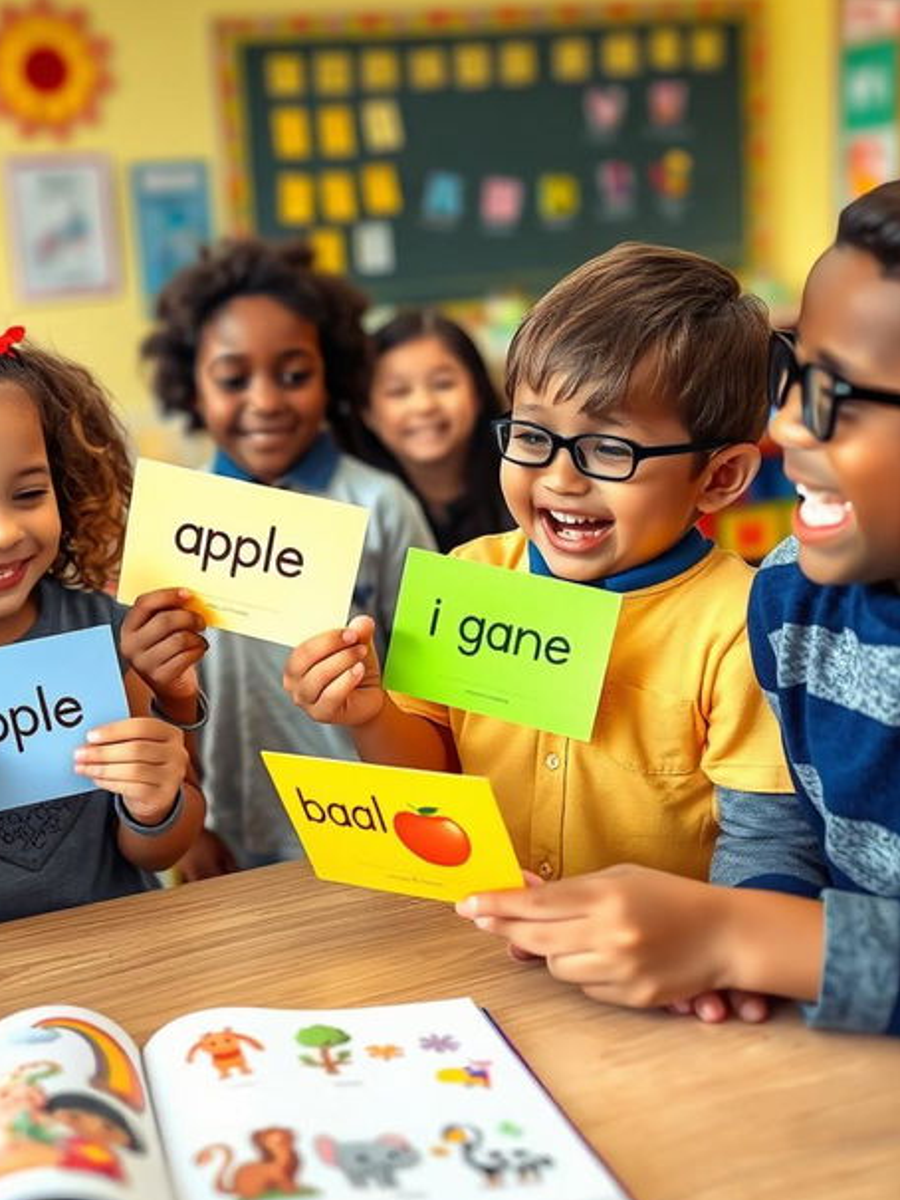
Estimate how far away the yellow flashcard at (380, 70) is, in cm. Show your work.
Endpoints: (380, 48), (380, 93)
True size ≈ 16.1 cm
Size in the image = 93 - 48 = 45 px
Focal length ≈ 1320 px
Depth = focal length * true size / size in the image = 1320 * 16.1 / 45 = 472.3 cm
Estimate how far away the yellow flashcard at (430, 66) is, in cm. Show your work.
Endpoints: (426, 46), (426, 90)
True size ≈ 16.1 cm
Size in the image = 90 - 46 = 44 px
Depth = focal length * true size / size in the image = 1320 * 16.1 / 44 = 483.0 cm
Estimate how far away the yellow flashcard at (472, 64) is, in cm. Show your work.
Endpoints: (472, 44), (472, 89)
True size ≈ 16.9 cm
Size in the image = 89 - 44 = 45 px
Depth = focal length * true size / size in the image = 1320 * 16.9 / 45 = 495.7 cm
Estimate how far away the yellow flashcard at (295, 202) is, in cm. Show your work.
Endpoints: (296, 171), (296, 227)
True size ≈ 20.3 cm
Size in the image = 227 - 171 = 56 px
Depth = focal length * true size / size in the image = 1320 * 20.3 / 56 = 478.5 cm
